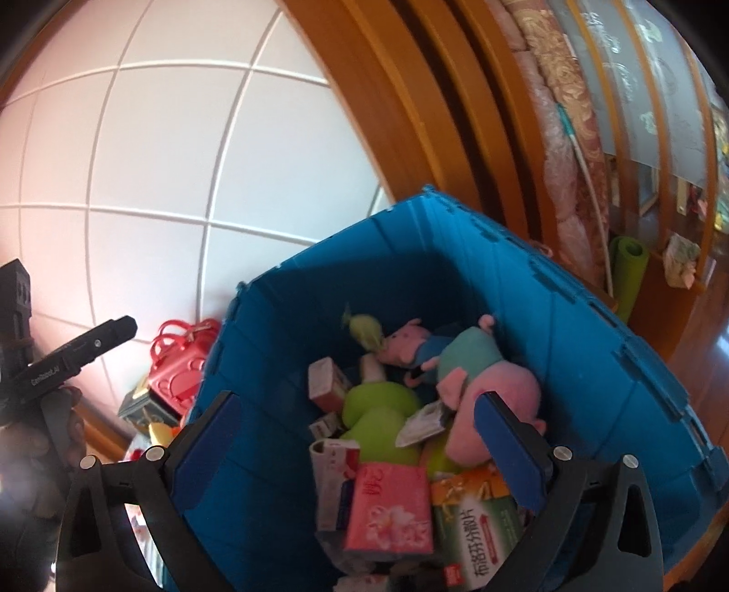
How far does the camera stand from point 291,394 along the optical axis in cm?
45.9

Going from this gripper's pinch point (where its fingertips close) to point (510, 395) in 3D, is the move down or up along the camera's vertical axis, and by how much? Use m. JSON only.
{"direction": "down", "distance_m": 0.049}

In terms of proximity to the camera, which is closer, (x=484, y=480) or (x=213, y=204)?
(x=484, y=480)

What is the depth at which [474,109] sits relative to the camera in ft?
1.610

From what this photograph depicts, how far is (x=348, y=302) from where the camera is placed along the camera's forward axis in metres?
0.558

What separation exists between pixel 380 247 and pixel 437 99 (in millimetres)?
370

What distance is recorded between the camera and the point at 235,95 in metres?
0.486

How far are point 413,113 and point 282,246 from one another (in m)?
0.472

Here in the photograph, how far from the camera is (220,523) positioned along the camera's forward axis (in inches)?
7.84

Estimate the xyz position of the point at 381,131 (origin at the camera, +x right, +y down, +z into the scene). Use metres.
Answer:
(0.049, -0.393, 0.524)

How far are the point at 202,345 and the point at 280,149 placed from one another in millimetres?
521

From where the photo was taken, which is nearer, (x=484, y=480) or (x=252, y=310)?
(x=484, y=480)

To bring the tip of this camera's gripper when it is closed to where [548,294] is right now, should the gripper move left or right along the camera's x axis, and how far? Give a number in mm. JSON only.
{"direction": "right", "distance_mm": 156}

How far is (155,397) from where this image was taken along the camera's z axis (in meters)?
0.679

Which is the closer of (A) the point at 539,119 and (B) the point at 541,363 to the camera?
(B) the point at 541,363

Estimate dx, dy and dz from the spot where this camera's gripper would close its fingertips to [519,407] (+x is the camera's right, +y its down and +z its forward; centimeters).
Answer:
(16.0, 6.0, 10.9)

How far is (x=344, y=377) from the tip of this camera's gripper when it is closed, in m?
0.420

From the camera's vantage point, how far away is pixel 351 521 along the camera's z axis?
0.238 m

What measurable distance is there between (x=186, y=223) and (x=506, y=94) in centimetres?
89.7

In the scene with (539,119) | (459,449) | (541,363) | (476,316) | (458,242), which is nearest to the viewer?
(541,363)

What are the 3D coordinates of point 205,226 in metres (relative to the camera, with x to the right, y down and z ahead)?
(-0.403, -0.223, 0.635)

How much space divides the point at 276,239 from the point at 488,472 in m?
0.689

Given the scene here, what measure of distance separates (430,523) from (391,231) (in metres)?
0.455

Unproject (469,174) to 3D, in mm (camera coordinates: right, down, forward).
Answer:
(260, -324, 576)

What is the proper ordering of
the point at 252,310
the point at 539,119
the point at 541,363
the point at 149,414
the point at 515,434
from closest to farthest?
the point at 515,434, the point at 541,363, the point at 252,310, the point at 539,119, the point at 149,414

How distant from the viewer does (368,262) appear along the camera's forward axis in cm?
52.2

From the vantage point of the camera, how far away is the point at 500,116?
1.731ft
